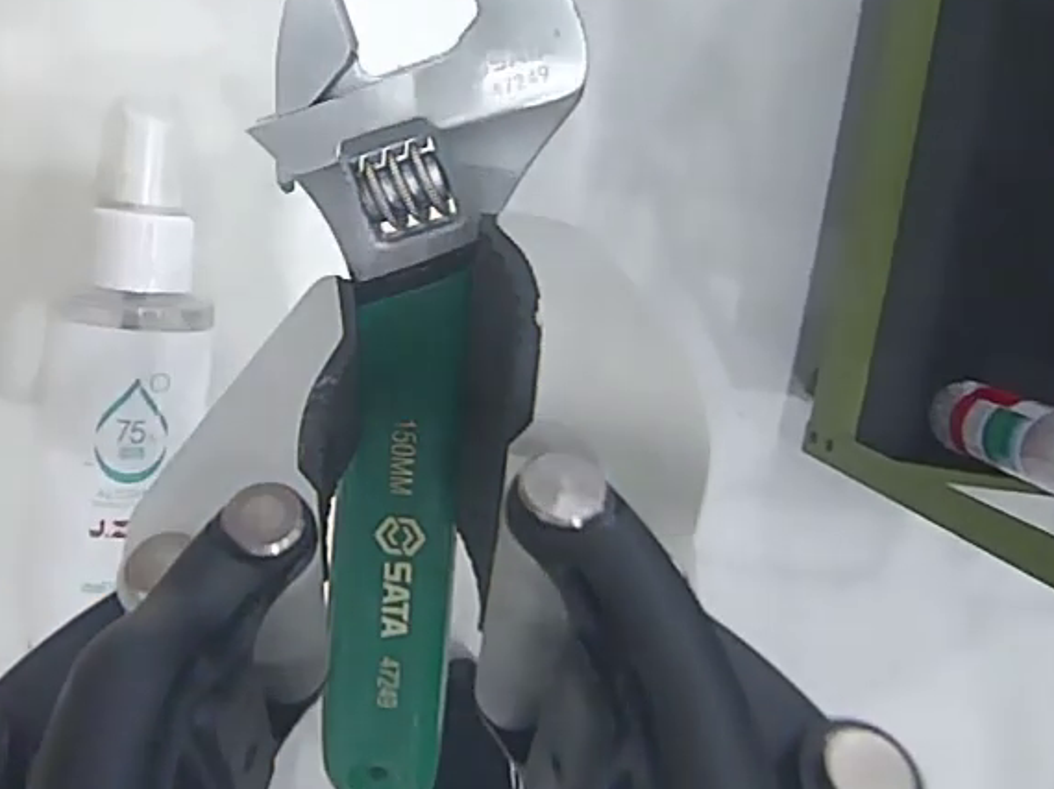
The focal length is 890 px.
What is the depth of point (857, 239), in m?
0.753
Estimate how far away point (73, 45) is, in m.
0.230
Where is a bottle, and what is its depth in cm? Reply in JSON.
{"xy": [132, 337], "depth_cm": 23.6}
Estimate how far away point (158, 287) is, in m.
0.234
